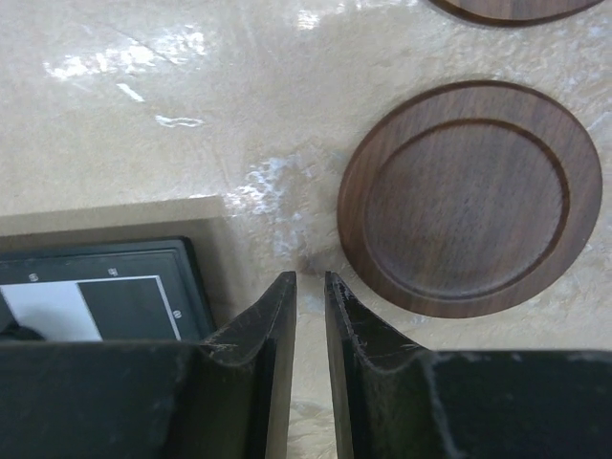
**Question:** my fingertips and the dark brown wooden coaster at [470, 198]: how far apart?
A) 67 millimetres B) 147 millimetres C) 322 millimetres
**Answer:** A)

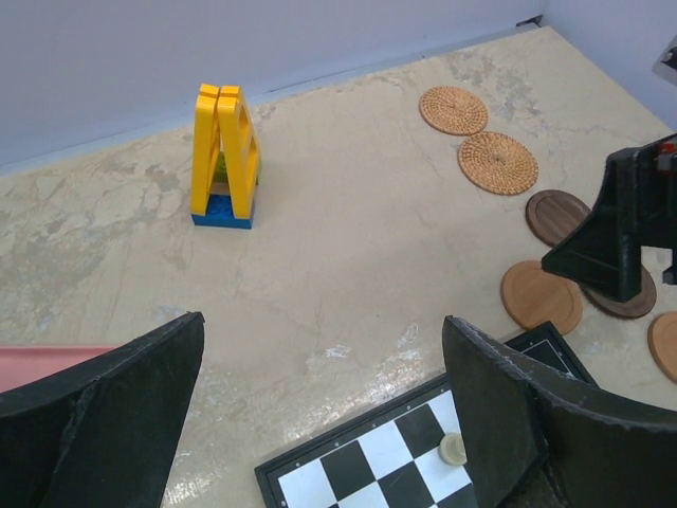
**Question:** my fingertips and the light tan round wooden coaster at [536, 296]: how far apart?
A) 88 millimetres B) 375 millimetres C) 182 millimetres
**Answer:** B)

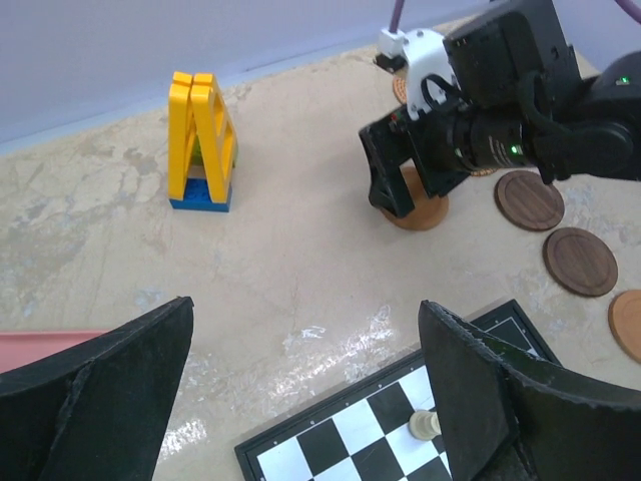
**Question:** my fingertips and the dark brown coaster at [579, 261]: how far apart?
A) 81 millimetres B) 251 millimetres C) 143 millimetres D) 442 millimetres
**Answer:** D)

